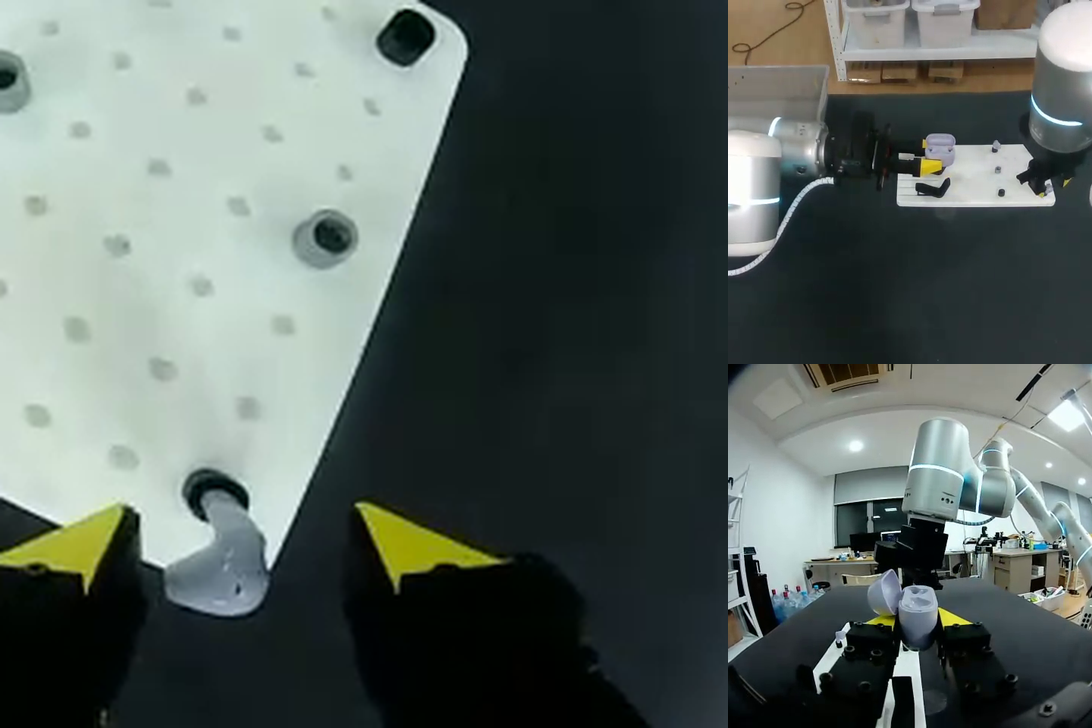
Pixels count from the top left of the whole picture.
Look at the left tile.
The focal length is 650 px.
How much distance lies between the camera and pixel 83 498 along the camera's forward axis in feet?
0.405

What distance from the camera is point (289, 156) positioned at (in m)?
0.142

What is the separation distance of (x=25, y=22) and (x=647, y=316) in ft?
0.639

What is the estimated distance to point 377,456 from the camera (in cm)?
15.4

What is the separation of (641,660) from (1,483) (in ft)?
0.672

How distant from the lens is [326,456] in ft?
0.488

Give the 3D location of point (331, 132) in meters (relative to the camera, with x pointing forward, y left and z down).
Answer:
(0.146, 0.007, -0.055)

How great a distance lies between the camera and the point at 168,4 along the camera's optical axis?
5.16 inches

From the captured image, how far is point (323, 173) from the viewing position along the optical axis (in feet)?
0.477

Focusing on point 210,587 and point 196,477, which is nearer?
point 210,587

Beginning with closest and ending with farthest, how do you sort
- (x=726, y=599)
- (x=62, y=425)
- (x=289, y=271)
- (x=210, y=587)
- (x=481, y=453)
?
(x=210, y=587) < (x=62, y=425) < (x=289, y=271) < (x=481, y=453) < (x=726, y=599)

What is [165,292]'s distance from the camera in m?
0.131

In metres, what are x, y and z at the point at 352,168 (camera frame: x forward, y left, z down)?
(0.148, 0.002, -0.046)

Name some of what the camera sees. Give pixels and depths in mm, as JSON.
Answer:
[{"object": "small lavender earbud", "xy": [220, 562], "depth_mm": 103}]

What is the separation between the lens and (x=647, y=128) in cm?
19.8

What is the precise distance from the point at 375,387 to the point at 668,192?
13.0 centimetres

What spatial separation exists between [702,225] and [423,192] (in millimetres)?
119

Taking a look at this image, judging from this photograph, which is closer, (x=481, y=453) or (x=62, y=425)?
(x=62, y=425)
